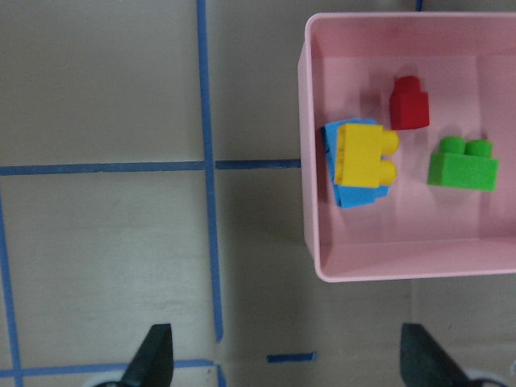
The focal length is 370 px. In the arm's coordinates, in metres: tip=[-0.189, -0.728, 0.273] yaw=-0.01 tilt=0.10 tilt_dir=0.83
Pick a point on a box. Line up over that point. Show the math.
Box: pixel (310, 201)
Where the gripper would land: (257, 234)
Gap right in the picture ≈ 0.049 m
Gap up in the picture ≈ 0.042 m
Picture right, in the arm's axes = (cos(yaw), sin(yaw)) = (cos(-0.01), sin(-0.01)) = (1.000, -0.010)
Picture up, in the arm's axes = (-sin(yaw), cos(yaw)) = (0.010, 1.000)
Move = gap right · picture right + gap up · picture up = 0.049 · (1.000, -0.010) + 0.042 · (0.010, 1.000) = (0.049, 0.042) m
Target = tip + move = (-0.189, -0.728) + (0.049, 0.042) = (-0.140, -0.686) m
Length of the move = √(0.049² + 0.042²) = 0.065 m
Lined up to begin with (within 0.02 m)? 0.065 ≥ 0.02, so no
